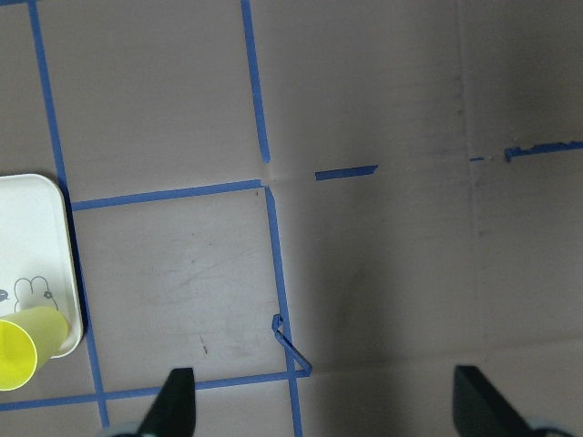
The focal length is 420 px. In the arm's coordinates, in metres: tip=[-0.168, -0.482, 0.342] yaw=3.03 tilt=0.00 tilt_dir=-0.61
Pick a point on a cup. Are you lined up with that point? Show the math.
Cup: at (33, 332)
Going straight down, the gripper lands at: (305, 238)
Offset right in the image: about -0.286 m
Offset up in the image: about -0.086 m
Image right, in the arm's axes = (cos(yaw), sin(yaw)) = (cos(3.03), sin(3.03)) = (-0.994, 0.111)
Image up, in the arm's axes = (-sin(yaw), cos(yaw)) = (-0.111, -0.994)
Move = offset right * image right + offset up * image up = -0.286 * (-0.994, 0.111) + (-0.086) * (-0.111, -0.994) = (0.294, 0.054) m
Goal = tip + move = (-0.168, -0.482) + (0.294, 0.054) = (0.126, -0.428) m
Length of the move = sqrt(0.294^2 + 0.054^2) = 0.299 m
Lined up (within 0.02 m)? 0.299 >= 0.02, so no
